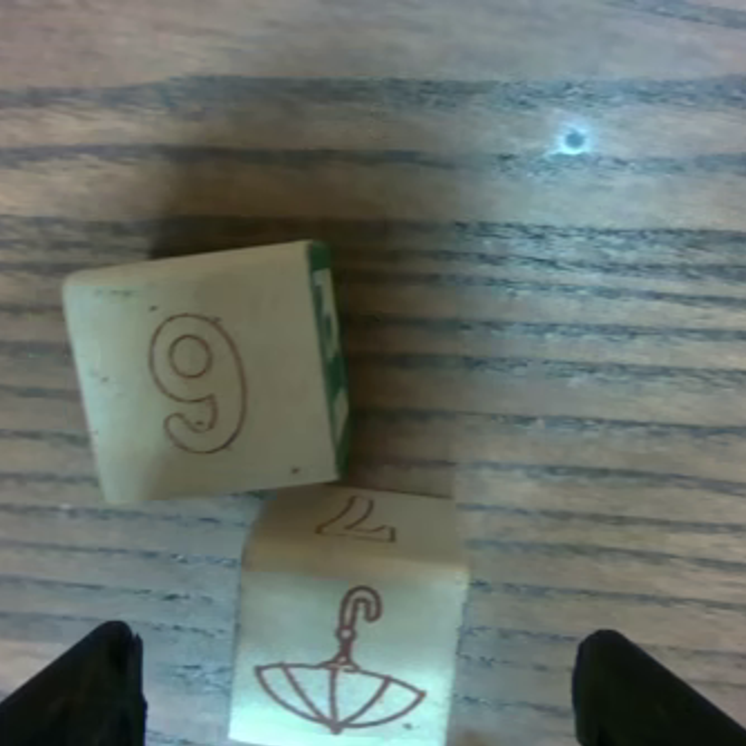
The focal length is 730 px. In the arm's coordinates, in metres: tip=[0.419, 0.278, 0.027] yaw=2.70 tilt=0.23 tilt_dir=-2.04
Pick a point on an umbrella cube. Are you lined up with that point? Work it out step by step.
Umbrella cube: at (345, 651)
Spot straight below the gripper: (376, 657)
Gap right in the image ≈ -0.004 m
Gap up in the image ≈ 0.001 m
Image right, in the arm's axes = (cos(yaw), sin(yaw)) = (cos(2.70), sin(2.70)) = (-0.904, 0.427)
Image up, in the arm's axes = (-sin(yaw), cos(yaw)) = (-0.427, -0.904)
Move = gap right · image right + gap up · image up = -0.004 · (-0.904, 0.427) + 0.001 · (-0.427, -0.904) = (0.003, -0.003) m
New position = tip + move = (0.419, 0.278) + (0.003, -0.003) = (0.422, 0.275) m
Length of the move = √(0.003² + (-0.003)²) = 0.004 m
Lined up (within 0.02 m)? 0.004 < 0.02, so yes
